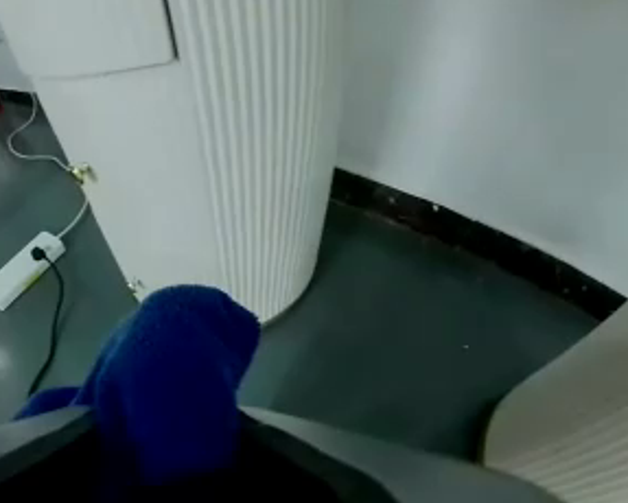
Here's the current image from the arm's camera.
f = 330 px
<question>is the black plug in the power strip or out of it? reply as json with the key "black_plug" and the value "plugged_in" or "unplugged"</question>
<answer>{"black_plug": "plugged_in"}</answer>
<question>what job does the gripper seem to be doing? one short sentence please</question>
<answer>it seems to be holding a blue cloth, maybe to wipe down the white ridged unit.</answer>
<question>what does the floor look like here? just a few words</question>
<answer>smooth dark grey-green floor</answer>
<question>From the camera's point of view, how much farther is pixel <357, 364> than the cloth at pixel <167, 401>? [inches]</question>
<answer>approx. 21.0 inches</answer>
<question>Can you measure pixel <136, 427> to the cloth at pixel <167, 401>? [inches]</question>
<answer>approx. 0.4 inches</answer>
